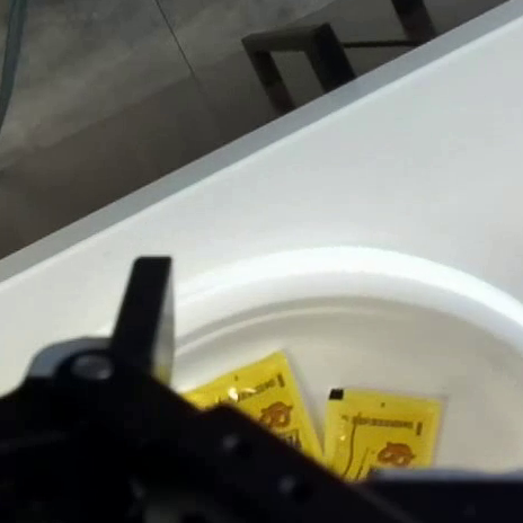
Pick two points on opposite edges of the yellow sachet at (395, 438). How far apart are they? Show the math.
Actual span ≈ 3.7 cm
Edges: (327, 433), (435, 441)
Span in the image = √((435 - 327)² + (441 - 433)²) = 108 px
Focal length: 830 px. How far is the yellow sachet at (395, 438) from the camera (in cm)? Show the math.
Depth = focal length · actual span / span in the image = 830 · 3.7 / 108 = 28.4 cm
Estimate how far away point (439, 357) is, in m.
0.277
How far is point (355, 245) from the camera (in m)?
0.269
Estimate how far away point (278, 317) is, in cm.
25.8
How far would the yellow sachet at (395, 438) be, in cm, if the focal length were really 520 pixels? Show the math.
Depth = focal length · actual span / span in the image = 520 · 3.7 / 108 = 17.8 cm
